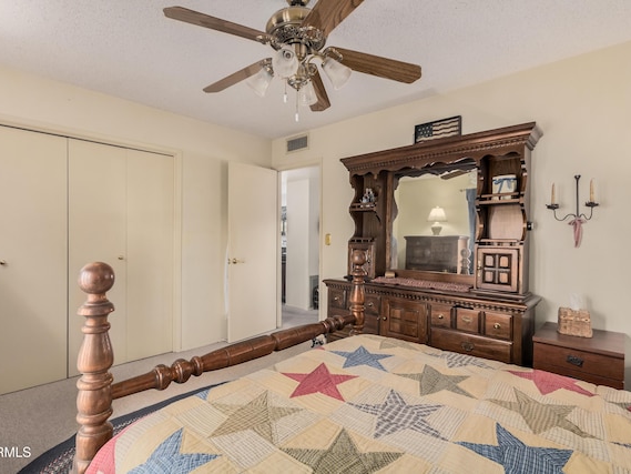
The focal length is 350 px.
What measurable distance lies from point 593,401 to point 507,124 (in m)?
2.21

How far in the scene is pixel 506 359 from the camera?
7.70 ft

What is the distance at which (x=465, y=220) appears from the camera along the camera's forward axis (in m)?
2.88

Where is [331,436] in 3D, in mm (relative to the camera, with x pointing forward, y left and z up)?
(959, -42, -552)

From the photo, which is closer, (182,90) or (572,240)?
(572,240)

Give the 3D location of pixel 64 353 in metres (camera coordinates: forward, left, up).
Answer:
(2.95, 2.17, -1.01)

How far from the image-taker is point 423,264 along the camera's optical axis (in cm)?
311

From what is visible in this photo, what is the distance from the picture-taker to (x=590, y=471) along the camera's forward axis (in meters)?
0.80

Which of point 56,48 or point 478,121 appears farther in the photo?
point 478,121

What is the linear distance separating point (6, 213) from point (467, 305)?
3.57m

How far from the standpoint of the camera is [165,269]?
3600 millimetres

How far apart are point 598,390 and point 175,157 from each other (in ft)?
12.2

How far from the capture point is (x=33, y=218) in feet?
9.10

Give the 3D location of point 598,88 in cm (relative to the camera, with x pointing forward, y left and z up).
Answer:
(240, -191, 100)

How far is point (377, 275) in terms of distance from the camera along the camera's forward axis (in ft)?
10.8

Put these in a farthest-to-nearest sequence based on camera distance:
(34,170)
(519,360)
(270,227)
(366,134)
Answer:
(270,227), (366,134), (34,170), (519,360)

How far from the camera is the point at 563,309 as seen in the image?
2296 mm

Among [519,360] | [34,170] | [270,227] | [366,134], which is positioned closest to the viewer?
[519,360]

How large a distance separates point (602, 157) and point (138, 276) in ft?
12.9

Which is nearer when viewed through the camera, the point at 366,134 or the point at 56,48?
the point at 56,48

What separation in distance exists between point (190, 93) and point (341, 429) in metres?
3.03

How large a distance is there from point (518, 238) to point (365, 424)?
218 centimetres

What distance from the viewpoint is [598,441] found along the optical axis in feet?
3.06
